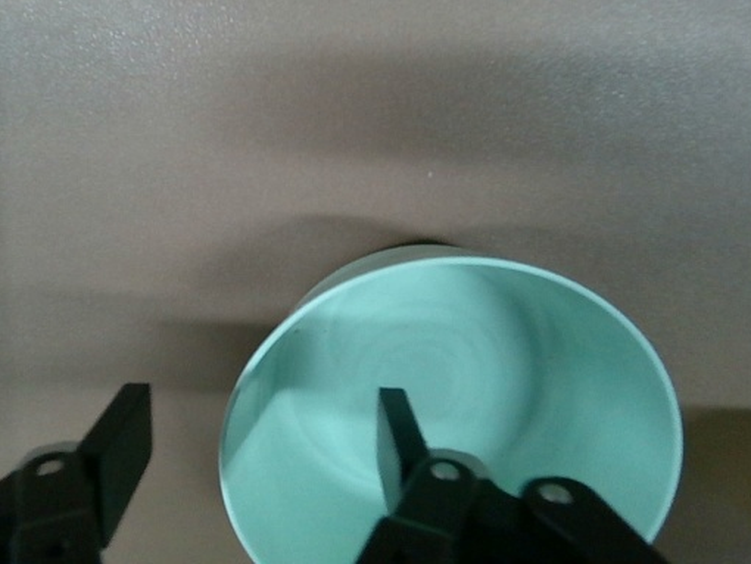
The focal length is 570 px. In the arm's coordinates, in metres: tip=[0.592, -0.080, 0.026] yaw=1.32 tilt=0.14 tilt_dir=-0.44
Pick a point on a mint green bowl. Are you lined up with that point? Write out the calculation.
Mint green bowl: at (524, 373)
Spot straight below the gripper: (266, 412)
Error right in the image ≈ 0.085 m
Error up in the image ≈ 0.004 m
Image right, in the arm's axes = (cos(yaw), sin(yaw)) = (cos(1.32), sin(1.32)) = (0.248, 0.969)
Image up, in the arm's axes = (-sin(yaw), cos(yaw)) = (-0.969, 0.248)
Move = error right · image right + error up · image up = 0.085 · (0.248, 0.969) + 0.004 · (-0.969, 0.248) = (0.017, 0.083) m
New position = tip + move = (0.592, -0.080) + (0.017, 0.083) = (0.609, 0.003) m
Distance to move = √(0.017² + 0.083²) = 0.085 m
Lined up (within 0.02 m)? 0.085 ≥ 0.02, so no
